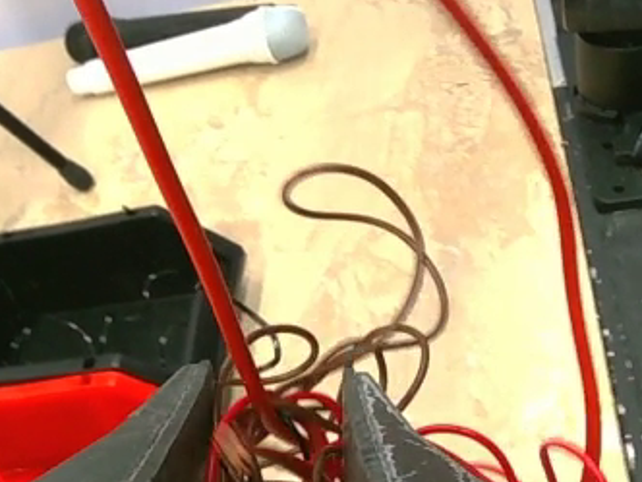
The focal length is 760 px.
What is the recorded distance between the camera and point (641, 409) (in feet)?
1.235

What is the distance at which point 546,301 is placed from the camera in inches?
17.27

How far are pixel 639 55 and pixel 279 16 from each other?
310mm

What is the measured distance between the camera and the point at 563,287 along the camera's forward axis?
442mm

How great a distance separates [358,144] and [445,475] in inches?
19.58

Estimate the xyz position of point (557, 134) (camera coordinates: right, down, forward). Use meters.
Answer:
(0.165, -0.074, 0.528)

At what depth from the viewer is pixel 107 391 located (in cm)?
38.5

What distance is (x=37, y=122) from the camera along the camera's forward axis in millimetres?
725

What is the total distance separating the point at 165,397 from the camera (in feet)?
0.411

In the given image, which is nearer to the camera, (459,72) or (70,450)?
(70,450)

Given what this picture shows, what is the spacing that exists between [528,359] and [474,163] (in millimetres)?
165

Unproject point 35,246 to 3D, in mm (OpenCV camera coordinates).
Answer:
(-184, 4, 485)

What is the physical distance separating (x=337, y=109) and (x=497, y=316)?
9.72 inches

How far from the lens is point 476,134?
55.0 cm

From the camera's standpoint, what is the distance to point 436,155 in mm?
547

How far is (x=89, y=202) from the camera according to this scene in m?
0.619

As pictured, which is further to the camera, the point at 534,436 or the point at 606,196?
the point at 606,196

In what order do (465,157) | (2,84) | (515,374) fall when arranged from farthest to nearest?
1. (2,84)
2. (465,157)
3. (515,374)

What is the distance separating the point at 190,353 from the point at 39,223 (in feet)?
0.831

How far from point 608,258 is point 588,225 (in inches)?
1.11

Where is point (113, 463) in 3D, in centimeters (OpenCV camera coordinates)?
(-2.7, 2.8, 9.5)

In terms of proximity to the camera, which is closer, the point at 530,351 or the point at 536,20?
the point at 530,351

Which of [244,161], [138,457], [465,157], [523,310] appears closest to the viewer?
[138,457]
